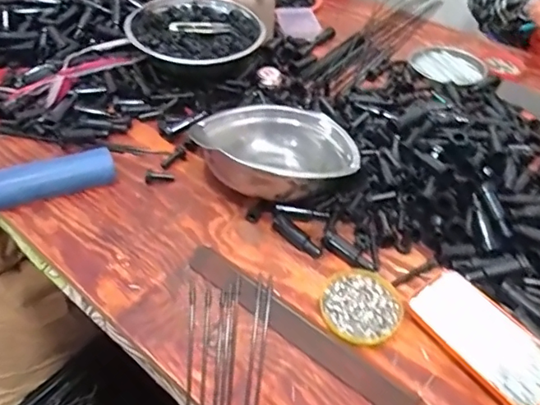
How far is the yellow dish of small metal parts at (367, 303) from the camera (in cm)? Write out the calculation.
Opposite edges: (319, 308), (403, 308)
Actual size: about 8.9 cm
Apparent size = 403 - 319 = 84 px
Focal length: about 520 px
Distance from the camera = focal length * actual size / apparent size = 520 * 8.9 / 84 = 55.1 cm
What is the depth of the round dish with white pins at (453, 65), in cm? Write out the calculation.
Opposite edges: (407, 60), (487, 70)
Actual size: about 15.0 cm
Apparent size = sqrt((487 - 407)^2 + (70 - 60)^2) = 81 px
Distance from the camera = focal length * actual size / apparent size = 520 * 15.0 / 81 = 96.3 cm
